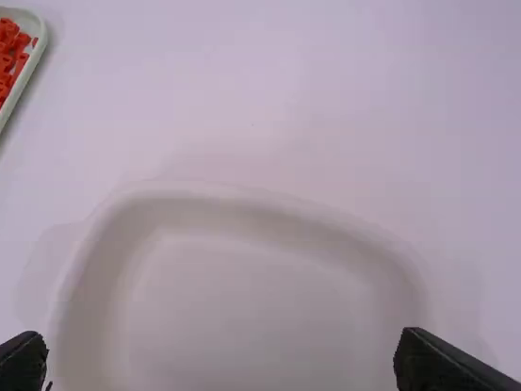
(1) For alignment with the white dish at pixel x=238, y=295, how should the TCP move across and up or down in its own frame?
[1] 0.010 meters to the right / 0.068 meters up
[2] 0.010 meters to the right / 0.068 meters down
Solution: 2
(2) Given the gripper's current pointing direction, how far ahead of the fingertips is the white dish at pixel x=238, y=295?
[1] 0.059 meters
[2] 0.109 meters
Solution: 2
